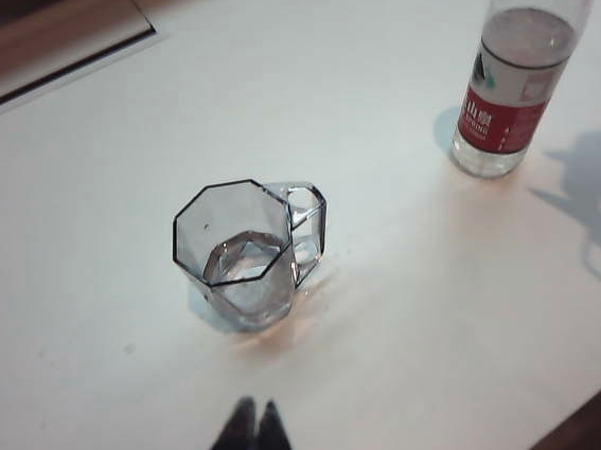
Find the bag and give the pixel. Not in this picture.
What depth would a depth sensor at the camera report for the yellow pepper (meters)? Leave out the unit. Not in view.
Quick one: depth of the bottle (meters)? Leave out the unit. 0.349
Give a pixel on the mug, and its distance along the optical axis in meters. (246, 251), 0.397 metres
